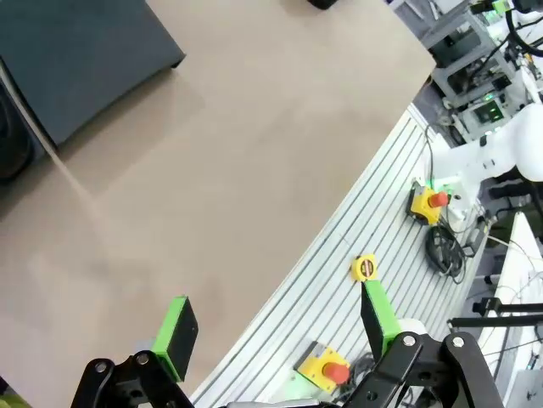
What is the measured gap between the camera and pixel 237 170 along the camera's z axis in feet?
1.474

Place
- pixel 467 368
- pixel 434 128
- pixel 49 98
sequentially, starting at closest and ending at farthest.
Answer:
pixel 467 368 < pixel 49 98 < pixel 434 128

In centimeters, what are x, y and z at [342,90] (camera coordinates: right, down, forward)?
(13.7, -23.6, 57.1)

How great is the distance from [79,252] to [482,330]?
97.8cm

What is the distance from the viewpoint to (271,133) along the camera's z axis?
1.593 ft

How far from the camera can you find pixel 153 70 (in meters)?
0.358

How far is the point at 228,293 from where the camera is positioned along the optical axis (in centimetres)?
41.1

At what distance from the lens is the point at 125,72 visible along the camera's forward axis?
0.338 metres

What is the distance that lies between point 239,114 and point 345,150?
0.666 ft

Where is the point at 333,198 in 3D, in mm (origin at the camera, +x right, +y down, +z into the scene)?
(101, -19, 511)

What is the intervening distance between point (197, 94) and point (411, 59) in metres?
0.603

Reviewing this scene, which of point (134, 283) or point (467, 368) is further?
point (134, 283)

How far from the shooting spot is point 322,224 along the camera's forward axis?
493 mm

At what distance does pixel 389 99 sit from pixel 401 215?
0.997 ft

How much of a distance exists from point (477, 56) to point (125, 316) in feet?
8.001

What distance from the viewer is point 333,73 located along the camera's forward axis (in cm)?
57.1

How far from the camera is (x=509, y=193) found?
2203mm

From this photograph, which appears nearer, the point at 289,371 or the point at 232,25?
the point at 232,25

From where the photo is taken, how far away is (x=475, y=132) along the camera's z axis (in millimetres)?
2299

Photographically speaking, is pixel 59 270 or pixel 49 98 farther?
pixel 59 270

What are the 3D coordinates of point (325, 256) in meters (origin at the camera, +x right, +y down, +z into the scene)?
(0.110, 0.099, 0.645)

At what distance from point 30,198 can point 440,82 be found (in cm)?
266.2

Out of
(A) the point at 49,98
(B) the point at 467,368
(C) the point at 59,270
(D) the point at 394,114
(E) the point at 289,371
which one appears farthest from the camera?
(D) the point at 394,114
